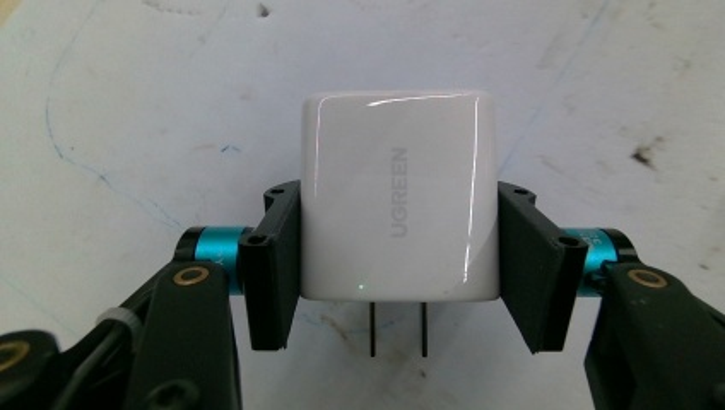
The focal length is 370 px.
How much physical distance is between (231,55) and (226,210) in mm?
63

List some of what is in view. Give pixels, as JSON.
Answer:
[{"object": "white UGREEN plug-in charger", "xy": [399, 197]}]

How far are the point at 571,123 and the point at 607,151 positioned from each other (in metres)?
0.02

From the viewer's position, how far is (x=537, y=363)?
127mm

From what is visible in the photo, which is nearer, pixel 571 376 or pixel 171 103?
pixel 571 376

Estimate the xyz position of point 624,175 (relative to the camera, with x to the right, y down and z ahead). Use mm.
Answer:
(95, -11, 134)

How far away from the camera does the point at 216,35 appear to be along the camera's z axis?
0.494ft

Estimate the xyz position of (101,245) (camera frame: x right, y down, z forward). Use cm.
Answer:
(-10.0, 1.5, 14.1)

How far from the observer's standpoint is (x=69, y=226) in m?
0.14

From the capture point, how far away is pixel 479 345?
0.13m

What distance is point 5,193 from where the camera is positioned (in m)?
0.15

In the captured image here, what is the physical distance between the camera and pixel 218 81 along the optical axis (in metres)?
0.15

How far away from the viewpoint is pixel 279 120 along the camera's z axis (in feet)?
0.47

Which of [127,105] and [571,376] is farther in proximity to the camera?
[127,105]

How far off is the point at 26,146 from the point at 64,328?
0.246ft

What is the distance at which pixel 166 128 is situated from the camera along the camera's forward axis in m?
0.15

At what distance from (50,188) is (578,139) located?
20.4 centimetres
